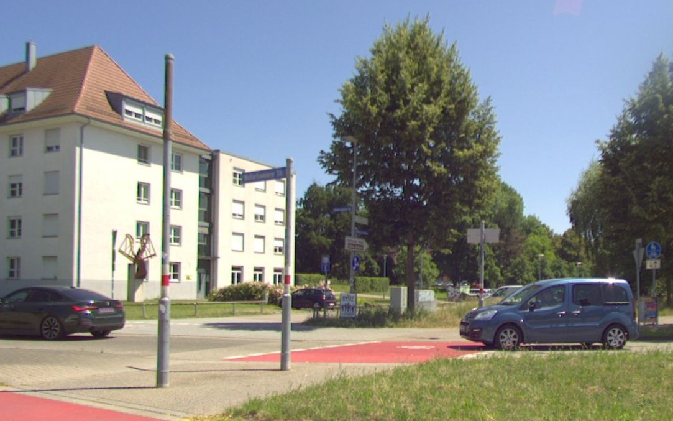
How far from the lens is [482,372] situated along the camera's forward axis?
959 cm

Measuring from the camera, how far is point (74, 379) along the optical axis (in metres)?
10.1

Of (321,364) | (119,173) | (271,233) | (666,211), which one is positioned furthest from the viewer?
(271,233)

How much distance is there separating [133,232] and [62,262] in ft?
16.0

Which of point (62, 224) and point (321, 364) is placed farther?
point (62, 224)

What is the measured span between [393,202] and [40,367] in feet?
53.9

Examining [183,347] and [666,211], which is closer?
[183,347]

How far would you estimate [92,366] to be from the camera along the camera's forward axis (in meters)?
11.1

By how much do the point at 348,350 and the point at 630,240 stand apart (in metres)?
13.9

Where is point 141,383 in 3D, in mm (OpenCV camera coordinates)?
(-2950, 2581, 9629)

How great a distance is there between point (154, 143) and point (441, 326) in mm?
30473

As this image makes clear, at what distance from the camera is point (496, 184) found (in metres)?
24.5

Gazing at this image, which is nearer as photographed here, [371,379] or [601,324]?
[371,379]

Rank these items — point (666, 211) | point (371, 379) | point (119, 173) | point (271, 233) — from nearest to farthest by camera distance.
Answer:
point (371, 379)
point (666, 211)
point (119, 173)
point (271, 233)

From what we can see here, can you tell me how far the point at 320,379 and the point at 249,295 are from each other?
35956 millimetres

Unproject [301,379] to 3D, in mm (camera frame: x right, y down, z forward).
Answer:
(-553, 2670, 10019)

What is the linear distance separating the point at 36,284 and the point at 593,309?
38.9 meters

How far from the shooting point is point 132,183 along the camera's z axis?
4514 cm

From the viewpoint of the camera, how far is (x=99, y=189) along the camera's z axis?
4296 centimetres

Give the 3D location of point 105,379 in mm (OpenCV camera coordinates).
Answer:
(-3665, 2649, 10185)

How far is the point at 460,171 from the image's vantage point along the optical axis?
943 inches

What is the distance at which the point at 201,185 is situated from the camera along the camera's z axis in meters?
50.7

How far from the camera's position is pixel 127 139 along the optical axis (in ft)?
148
